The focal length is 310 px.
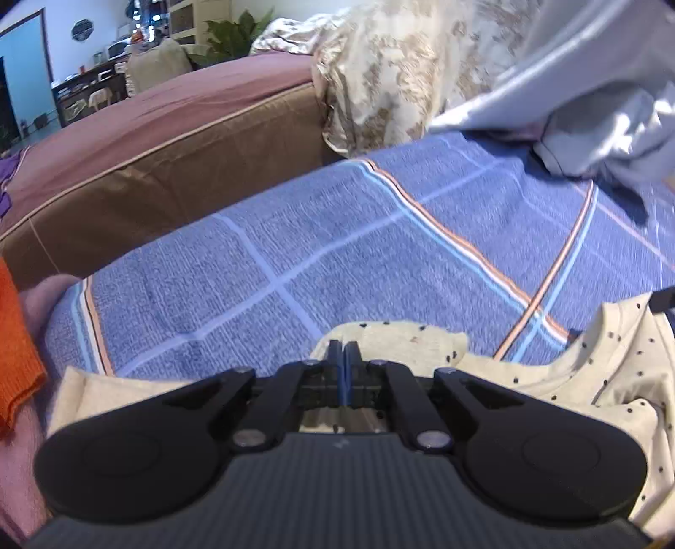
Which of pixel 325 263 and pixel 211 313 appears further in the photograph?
pixel 325 263

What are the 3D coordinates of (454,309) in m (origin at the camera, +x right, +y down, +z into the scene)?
(0.089, 0.029, 0.235)

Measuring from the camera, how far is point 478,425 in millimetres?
61

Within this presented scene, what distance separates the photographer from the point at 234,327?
0.208 m

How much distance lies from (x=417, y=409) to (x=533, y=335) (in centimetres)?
21.2

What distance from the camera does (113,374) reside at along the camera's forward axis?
0.166 meters

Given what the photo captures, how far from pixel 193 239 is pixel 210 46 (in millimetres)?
2099

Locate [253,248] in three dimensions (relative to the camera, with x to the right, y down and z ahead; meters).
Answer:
(-0.073, -0.019, 0.254)

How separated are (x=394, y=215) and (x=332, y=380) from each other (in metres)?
0.225

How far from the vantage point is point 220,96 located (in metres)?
0.652

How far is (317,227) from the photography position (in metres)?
0.275

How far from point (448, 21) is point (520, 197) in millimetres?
577

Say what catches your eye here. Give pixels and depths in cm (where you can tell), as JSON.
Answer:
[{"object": "orange cloth", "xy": [17, 346]}, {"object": "beige patterned quilt", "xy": [392, 71], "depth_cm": 67.5}, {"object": "blue checked bedspread", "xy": [337, 236], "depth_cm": 27.0}, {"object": "pale grey garment", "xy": [590, 105]}]

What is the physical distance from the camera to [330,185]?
31.3cm

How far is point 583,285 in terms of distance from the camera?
263 mm

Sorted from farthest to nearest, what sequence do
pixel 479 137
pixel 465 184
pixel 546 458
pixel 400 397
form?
pixel 479 137 → pixel 465 184 → pixel 400 397 → pixel 546 458

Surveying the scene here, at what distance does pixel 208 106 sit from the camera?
625mm

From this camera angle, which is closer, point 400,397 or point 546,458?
point 546,458
